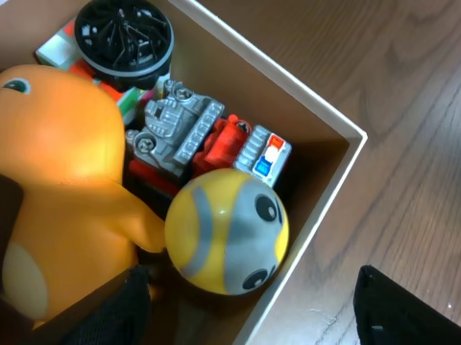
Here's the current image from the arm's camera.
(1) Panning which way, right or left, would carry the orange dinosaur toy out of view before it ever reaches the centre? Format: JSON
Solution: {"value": "right"}
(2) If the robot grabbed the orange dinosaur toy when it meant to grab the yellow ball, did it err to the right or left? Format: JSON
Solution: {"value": "left"}
